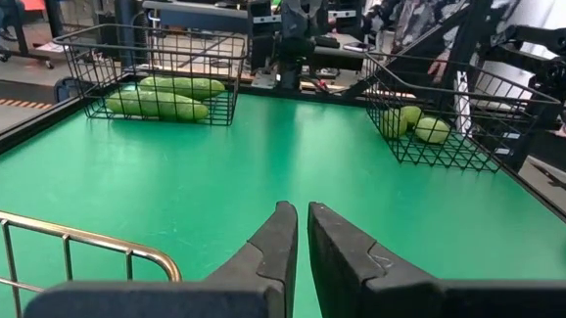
Depth-wise, pixel column 220, row 227 or pixel column 371, row 176: which comes first?
=> pixel column 220, row 227
what is distance of pixel column 48, row 81 to the camera
(Unit: m)
=> 3.164
Between pixel column 554, row 275 and pixel column 225, row 22, which is nearer the lens?
=> pixel column 554, row 275
Of the two, pixel column 94, row 0 and pixel column 476, row 20, which is closest to the camera?
=> pixel column 476, row 20
